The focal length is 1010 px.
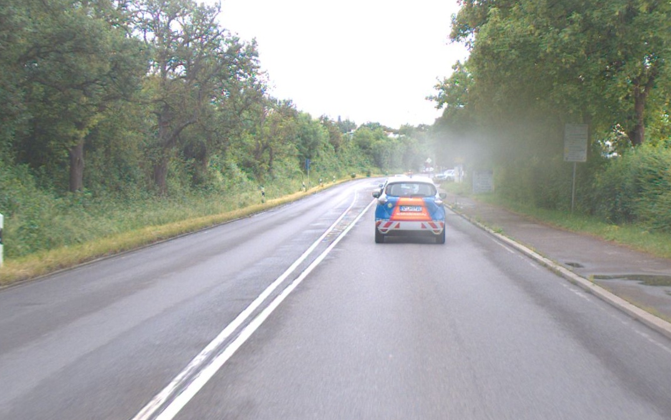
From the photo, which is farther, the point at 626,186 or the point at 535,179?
the point at 535,179

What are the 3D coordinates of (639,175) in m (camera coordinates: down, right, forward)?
(-0.83, 7.85, 25.50)

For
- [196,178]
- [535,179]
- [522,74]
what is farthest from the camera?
[196,178]

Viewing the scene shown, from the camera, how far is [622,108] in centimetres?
3121

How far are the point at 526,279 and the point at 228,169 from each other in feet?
173

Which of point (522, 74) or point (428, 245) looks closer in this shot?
point (428, 245)

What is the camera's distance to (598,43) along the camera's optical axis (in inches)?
1225

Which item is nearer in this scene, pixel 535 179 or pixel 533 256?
pixel 533 256

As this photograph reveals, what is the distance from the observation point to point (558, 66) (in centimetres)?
2940

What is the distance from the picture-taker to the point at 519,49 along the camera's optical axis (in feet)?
99.0

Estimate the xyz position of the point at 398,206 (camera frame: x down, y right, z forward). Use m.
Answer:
(-0.08, 1.45, 23.23)

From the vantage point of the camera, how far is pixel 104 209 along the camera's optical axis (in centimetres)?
3255

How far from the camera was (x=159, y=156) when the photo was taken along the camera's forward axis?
149ft

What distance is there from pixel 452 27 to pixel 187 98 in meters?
12.1

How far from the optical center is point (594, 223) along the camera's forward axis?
2607 centimetres

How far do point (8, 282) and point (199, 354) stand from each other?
806cm

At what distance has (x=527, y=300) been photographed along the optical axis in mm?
12216

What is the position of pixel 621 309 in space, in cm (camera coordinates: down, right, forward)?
(110, 330, 1145)

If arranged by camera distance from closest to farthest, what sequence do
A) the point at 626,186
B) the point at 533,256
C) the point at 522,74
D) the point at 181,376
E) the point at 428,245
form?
the point at 181,376, the point at 533,256, the point at 428,245, the point at 626,186, the point at 522,74

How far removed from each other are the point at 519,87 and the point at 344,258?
53.1ft

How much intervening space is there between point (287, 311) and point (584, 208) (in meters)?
23.5

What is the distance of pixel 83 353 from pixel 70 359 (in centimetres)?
28

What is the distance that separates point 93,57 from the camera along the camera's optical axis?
32.5m
